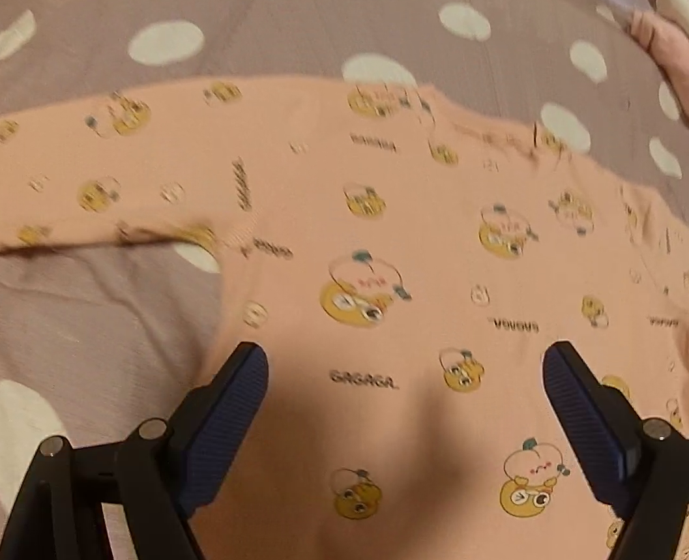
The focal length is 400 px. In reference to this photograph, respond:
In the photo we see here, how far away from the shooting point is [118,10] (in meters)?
0.28

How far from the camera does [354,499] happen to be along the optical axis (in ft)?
0.52

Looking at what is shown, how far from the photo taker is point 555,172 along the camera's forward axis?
0.973 ft

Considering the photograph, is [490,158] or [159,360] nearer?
[159,360]

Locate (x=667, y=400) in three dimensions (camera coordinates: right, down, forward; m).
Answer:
(0.233, 0.099, 0.217)

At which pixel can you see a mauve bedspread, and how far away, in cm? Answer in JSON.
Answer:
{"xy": [293, 30], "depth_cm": 31.4}

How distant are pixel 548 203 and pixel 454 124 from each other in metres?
0.10

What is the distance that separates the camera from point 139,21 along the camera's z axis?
0.28 m

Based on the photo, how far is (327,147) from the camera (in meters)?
0.25

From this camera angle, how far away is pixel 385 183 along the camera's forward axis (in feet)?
0.82

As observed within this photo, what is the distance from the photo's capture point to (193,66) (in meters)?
0.27

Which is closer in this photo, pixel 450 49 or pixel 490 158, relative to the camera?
pixel 490 158

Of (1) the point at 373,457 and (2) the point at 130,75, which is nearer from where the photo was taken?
(1) the point at 373,457

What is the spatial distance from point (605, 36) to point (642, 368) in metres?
0.52

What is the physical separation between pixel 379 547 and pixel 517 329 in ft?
0.48

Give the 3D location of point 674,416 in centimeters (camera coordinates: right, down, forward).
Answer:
(23.6, 11.1, 20.9)

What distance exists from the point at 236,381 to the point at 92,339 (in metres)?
0.12

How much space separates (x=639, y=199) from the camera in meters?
0.32
